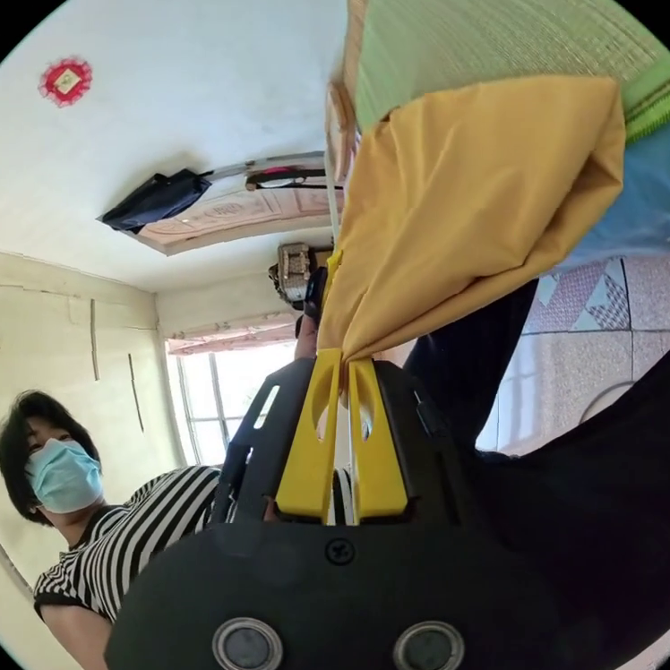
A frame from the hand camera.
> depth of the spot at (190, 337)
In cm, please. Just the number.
288.9
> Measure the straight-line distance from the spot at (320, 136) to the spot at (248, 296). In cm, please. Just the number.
215.3
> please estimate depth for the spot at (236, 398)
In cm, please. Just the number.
316.4
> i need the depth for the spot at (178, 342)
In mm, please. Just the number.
2923
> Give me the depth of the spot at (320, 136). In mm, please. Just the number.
1099
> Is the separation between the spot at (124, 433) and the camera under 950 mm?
No
